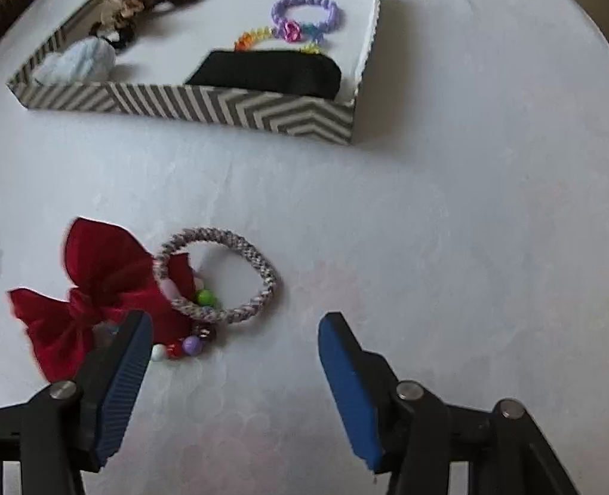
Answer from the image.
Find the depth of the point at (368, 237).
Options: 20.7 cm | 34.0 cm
20.7 cm
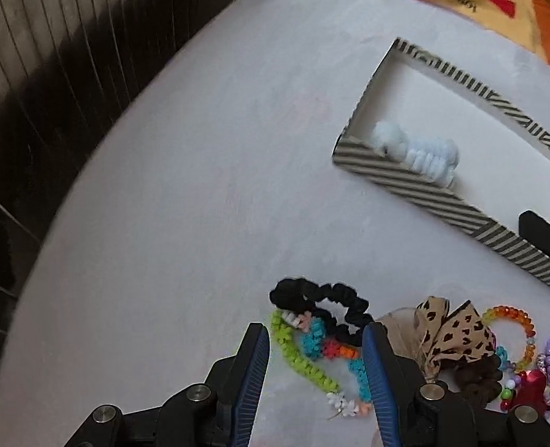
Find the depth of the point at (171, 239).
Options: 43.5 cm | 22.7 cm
22.7 cm
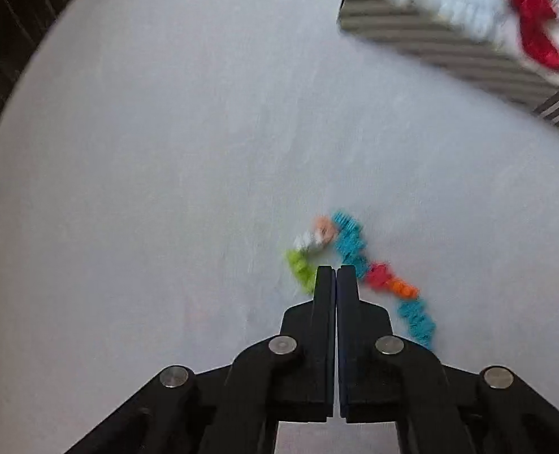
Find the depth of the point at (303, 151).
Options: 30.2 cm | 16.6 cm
16.6 cm
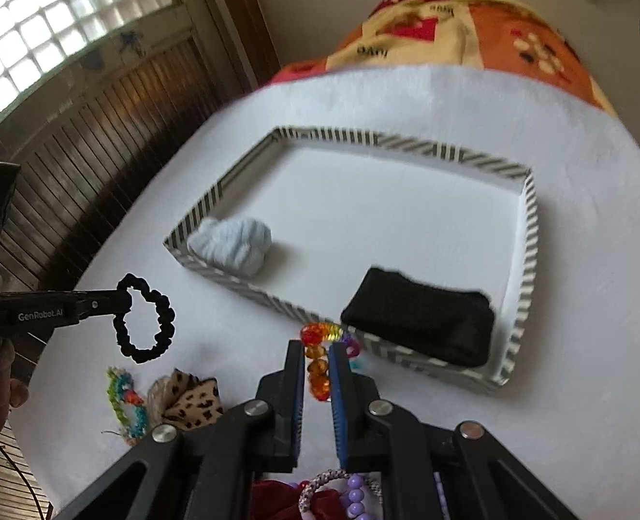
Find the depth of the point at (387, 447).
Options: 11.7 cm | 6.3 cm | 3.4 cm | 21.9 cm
6.3 cm
